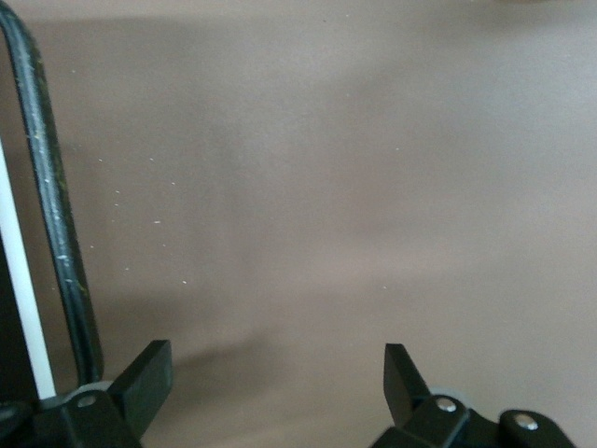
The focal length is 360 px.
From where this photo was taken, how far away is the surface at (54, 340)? 10.9 in or so.
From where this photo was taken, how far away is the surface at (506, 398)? 14.4 in or so.
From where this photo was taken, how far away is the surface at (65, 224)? 7.1 in or so.
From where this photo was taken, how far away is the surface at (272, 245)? 12.1 in or so.
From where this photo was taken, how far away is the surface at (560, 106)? 14.1 in or so.
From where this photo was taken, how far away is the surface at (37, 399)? 10.0 in or so.
